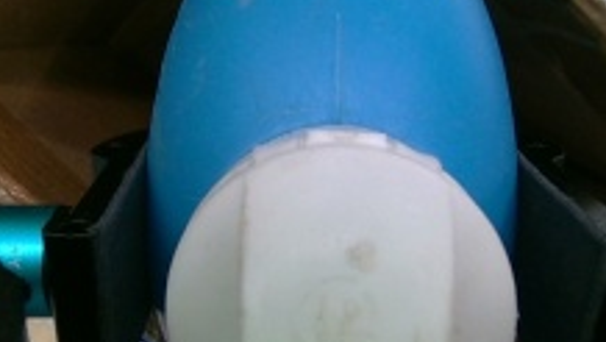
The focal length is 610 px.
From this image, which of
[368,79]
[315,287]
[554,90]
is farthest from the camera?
[554,90]

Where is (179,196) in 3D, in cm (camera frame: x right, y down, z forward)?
(-1.7, 0.3, 8.4)

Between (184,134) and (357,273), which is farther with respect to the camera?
(184,134)

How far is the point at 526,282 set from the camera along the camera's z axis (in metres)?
0.093

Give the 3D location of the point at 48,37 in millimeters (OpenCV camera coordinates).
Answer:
(-78, -41, 180)

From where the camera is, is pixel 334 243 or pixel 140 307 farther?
pixel 140 307

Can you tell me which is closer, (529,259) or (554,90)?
(529,259)

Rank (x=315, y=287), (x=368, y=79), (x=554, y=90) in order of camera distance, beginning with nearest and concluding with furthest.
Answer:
(x=315, y=287) → (x=368, y=79) → (x=554, y=90)

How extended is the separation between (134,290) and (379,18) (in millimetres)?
52

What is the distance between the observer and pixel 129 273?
84 millimetres

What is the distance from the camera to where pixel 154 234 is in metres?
0.090

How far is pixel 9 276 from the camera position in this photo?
6.9 cm

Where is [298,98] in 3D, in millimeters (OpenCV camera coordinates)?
(-1, -9, 77)

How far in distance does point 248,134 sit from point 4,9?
9.0 cm

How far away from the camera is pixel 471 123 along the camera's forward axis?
0.085m

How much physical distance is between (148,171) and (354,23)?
38 mm

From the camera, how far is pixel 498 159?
3.48 inches

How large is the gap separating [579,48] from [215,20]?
0.224 feet

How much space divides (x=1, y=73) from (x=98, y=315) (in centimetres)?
8.9

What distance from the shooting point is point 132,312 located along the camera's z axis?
0.280ft

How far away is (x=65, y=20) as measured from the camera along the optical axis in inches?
7.16

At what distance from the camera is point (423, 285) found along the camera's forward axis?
0.193 ft
